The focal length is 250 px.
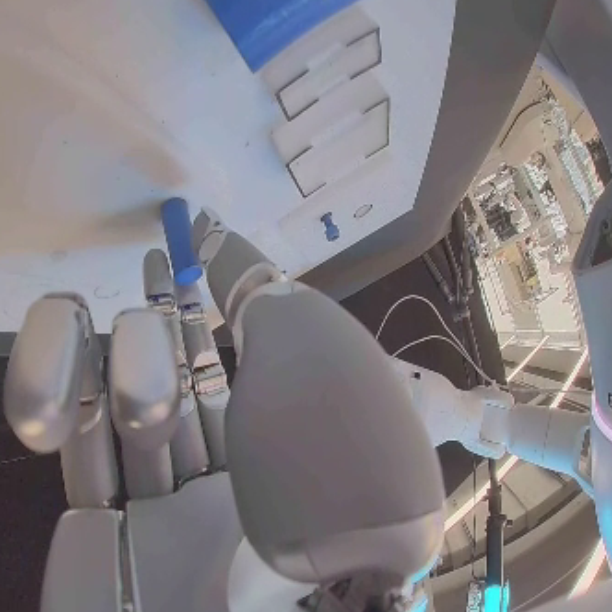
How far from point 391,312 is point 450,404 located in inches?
14.71

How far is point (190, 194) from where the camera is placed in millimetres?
139

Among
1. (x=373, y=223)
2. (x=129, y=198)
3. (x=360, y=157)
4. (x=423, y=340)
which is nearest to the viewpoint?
(x=129, y=198)

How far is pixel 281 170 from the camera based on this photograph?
163mm

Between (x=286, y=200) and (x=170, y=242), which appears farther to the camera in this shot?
(x=286, y=200)

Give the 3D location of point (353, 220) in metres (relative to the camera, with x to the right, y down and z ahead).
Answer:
(0.055, -0.078, 0.281)

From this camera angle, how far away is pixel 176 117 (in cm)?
9.3

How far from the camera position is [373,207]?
0.275 metres

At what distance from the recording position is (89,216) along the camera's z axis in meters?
0.103

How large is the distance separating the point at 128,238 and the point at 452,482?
152.7 centimetres

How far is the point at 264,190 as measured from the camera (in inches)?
6.81

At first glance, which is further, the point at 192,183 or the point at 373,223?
the point at 373,223

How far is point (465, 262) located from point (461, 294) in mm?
76

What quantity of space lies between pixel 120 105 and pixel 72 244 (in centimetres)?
8.7

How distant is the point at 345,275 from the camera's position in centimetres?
51.3

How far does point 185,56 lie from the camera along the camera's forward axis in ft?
0.241

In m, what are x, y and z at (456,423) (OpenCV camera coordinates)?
(0.285, 0.165, 0.407)

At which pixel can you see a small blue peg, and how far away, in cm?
(179, 240), 11.6 cm
